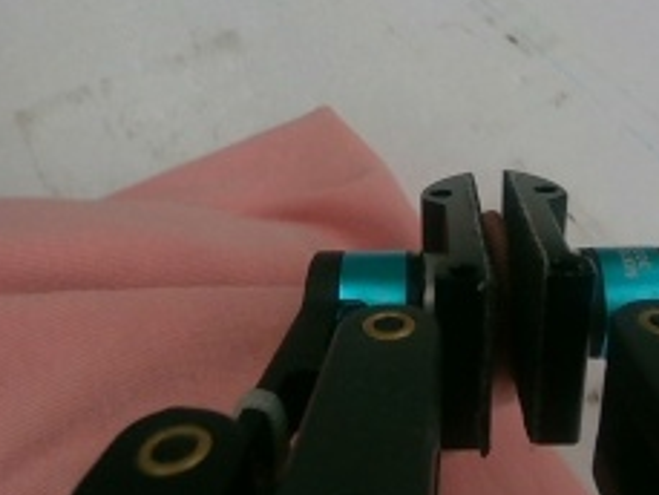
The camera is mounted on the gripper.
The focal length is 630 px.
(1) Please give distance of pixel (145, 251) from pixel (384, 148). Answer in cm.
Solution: 7.7 cm
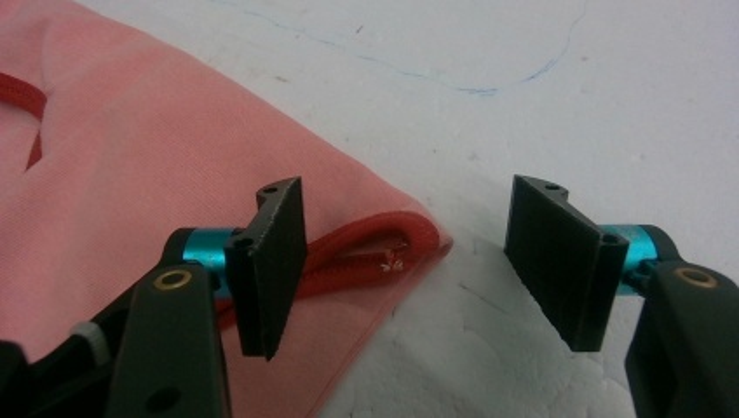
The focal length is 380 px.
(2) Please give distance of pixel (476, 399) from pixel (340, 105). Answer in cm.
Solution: 10.2 cm
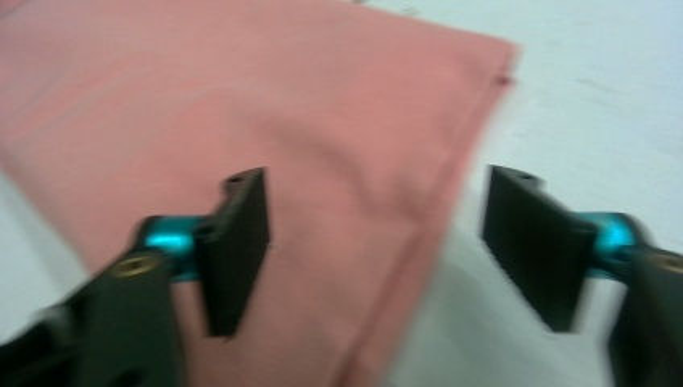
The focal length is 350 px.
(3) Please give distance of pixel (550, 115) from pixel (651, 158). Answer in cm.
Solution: 3.7 cm
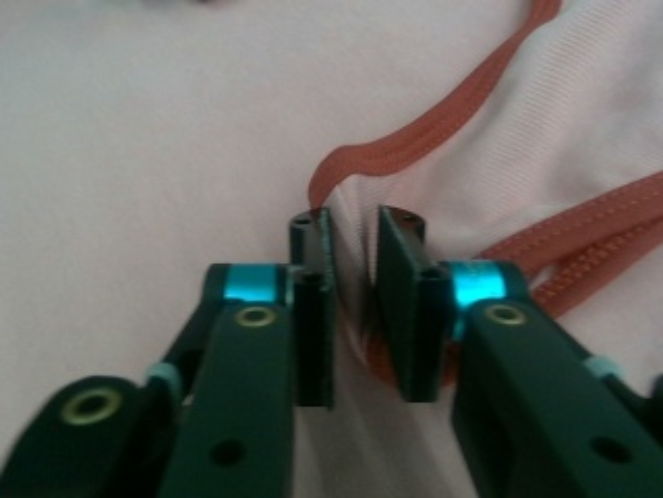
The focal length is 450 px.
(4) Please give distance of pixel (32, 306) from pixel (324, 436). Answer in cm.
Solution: 9.3 cm
